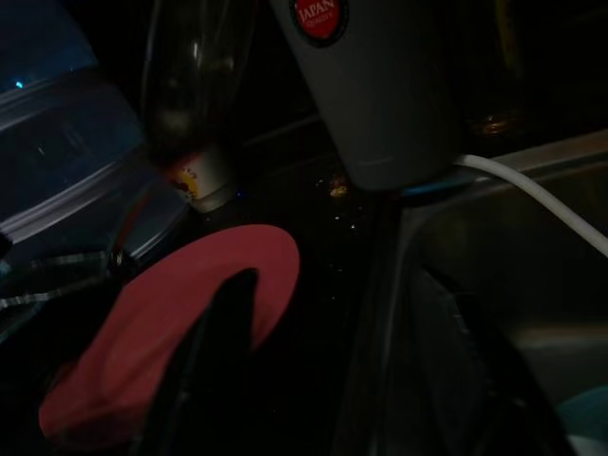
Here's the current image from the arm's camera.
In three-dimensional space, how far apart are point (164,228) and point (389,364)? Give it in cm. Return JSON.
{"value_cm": 34.2}
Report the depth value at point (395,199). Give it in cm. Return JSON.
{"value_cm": 35.1}
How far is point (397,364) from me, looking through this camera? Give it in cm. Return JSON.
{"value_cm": 23.0}
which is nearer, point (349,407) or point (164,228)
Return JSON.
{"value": "point (349,407)"}
